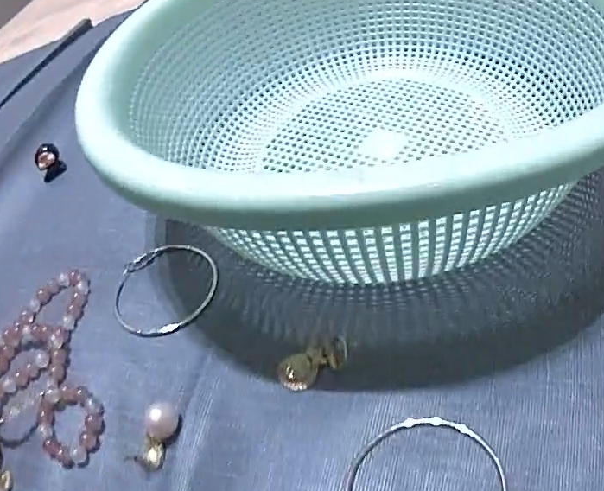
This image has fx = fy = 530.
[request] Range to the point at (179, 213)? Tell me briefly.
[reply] Roughly 12 cm from the viewpoint.
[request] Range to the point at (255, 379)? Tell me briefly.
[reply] Roughly 15 cm from the viewpoint.
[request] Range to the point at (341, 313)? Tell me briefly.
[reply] Roughly 16 cm from the viewpoint.
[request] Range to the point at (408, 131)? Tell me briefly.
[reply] Roughly 22 cm from the viewpoint.
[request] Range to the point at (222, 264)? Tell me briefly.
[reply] Roughly 19 cm from the viewpoint.
